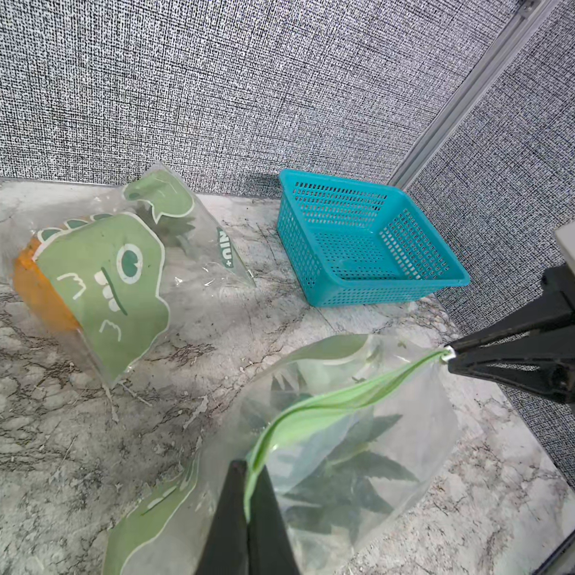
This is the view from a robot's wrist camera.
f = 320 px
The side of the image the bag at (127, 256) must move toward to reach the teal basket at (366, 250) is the right.
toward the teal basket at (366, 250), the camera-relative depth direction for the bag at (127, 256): farther
